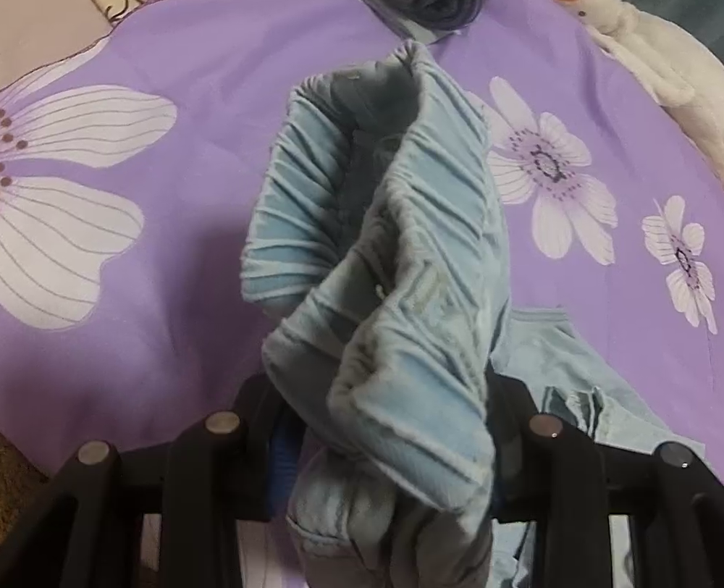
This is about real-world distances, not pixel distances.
<question>Distance of the spot at pixel <575, 460> relative to the spot at pixel <552, 463>?</question>
<answer>0.4 cm</answer>
<question>closer to camera: the spot at pixel <72, 51> or the spot at pixel <536, 192>?</question>
<answer>the spot at pixel <72, 51></answer>
<question>Please determine whether the spot at pixel <166, 30> is closer to the camera than the spot at pixel <552, 463>.</question>
<answer>no</answer>
<question>From where this photo was taken, how far away is the spot at pixel <261, 392>?</question>
<answer>9.3 cm</answer>
<question>Identify whichever of the spot at pixel <575, 460> and the spot at pixel <464, 132> lies farther from the camera.</question>
<answer>the spot at pixel <464, 132></answer>
<question>The spot at pixel <261, 392> from the spot at pixel <536, 192>, distance?</question>
<answer>36.8 cm</answer>
